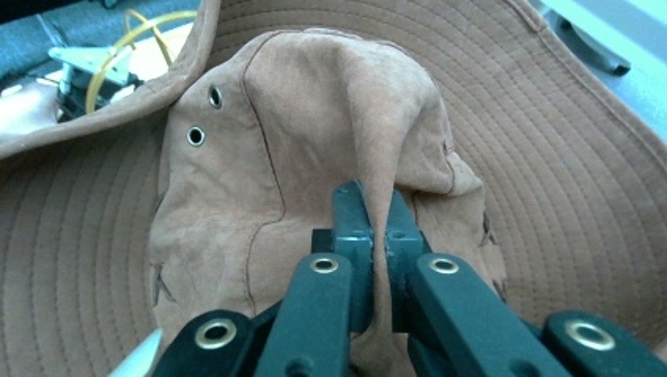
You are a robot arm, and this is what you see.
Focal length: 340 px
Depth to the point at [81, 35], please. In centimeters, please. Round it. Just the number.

131

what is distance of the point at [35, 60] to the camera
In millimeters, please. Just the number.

1237

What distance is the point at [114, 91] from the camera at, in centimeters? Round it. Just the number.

45

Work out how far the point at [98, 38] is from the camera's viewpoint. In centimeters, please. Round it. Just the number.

132

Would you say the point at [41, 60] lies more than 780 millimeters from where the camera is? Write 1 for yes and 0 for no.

1

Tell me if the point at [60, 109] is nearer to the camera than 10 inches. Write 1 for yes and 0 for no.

0

